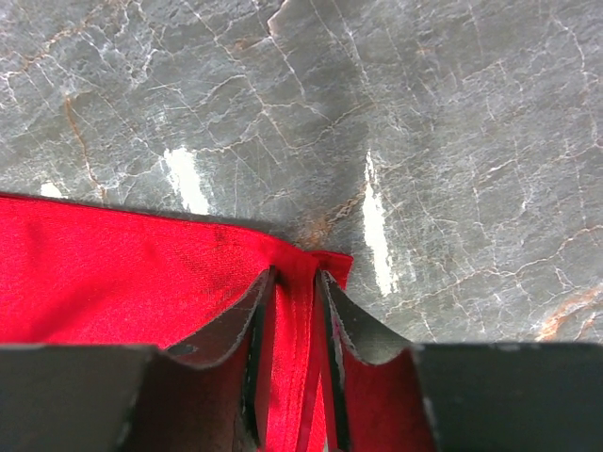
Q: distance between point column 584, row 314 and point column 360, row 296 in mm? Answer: about 97 mm
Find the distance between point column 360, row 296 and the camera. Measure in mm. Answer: about 157 mm
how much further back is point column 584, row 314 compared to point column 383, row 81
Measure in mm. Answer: about 32 mm
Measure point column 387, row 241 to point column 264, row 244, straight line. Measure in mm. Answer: about 49 mm
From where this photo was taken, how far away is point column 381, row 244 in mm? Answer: about 147 mm
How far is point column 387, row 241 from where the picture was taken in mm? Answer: about 147 mm
